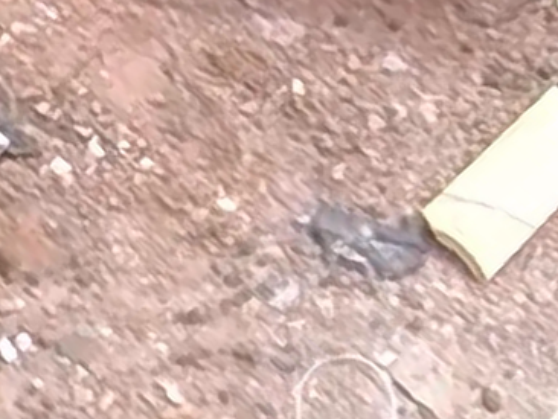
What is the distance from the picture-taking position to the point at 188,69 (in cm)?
54.5

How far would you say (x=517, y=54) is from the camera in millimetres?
573

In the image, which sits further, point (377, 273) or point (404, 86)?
point (404, 86)

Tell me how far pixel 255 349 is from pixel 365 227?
0.080m

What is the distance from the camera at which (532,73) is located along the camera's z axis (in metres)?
0.565

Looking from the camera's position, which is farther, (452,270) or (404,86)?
(404,86)

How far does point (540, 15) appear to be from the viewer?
585mm

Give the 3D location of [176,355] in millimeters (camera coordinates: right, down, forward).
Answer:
(-46, 65, 474)

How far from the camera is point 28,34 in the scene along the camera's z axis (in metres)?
0.542

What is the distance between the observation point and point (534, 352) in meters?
0.484

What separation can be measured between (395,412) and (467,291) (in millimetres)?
69

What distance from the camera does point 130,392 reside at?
455 millimetres

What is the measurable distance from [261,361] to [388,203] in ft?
0.340

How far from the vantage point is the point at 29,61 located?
0.532 metres

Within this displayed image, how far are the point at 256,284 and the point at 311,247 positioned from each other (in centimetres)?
3.2

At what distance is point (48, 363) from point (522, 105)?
0.884ft

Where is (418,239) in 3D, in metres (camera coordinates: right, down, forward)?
(0.063, 0.014, 0.505)

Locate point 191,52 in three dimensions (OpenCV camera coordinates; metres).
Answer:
(-0.045, -0.081, 0.551)

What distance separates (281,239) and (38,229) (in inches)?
4.51

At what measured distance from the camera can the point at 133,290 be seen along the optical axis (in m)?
0.490
